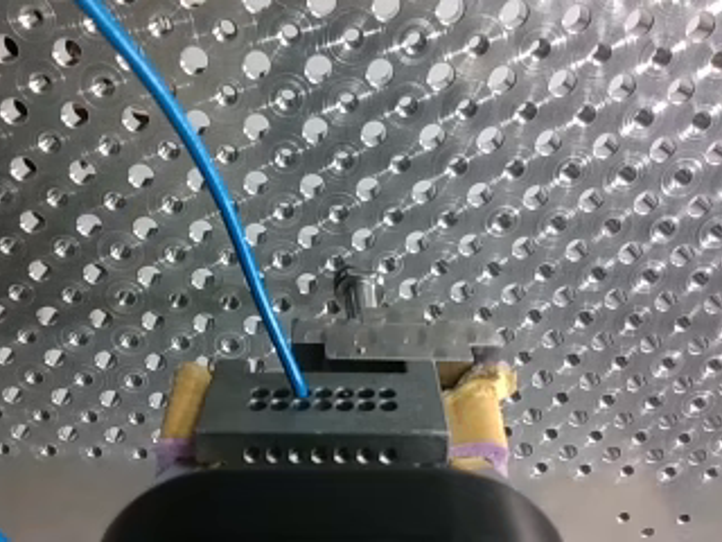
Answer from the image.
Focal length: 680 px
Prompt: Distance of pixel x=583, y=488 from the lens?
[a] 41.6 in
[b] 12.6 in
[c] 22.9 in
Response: b

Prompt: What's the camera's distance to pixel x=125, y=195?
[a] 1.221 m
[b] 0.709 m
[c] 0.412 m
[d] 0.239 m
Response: d

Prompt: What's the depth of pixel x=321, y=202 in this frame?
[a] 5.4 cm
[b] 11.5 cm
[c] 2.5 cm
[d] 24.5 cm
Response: d

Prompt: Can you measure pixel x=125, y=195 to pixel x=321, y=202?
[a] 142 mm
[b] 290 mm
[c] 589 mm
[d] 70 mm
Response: d

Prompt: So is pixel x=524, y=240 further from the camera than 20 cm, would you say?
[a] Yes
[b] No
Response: a

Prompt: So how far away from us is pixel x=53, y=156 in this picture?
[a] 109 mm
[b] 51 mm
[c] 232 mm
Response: c

